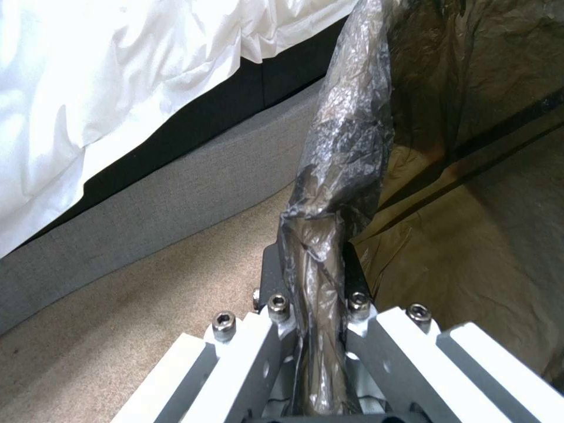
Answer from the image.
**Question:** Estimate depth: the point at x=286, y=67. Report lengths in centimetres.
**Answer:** 64.1 centimetres

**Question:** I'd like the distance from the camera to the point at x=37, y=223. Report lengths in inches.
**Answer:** 14.4 inches

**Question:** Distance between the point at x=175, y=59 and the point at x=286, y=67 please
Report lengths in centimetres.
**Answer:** 29.2 centimetres

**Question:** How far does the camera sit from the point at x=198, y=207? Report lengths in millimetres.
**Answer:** 627 millimetres

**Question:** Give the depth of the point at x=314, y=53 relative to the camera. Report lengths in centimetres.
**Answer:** 68.6 centimetres

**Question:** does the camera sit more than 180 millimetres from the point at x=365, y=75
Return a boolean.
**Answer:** false

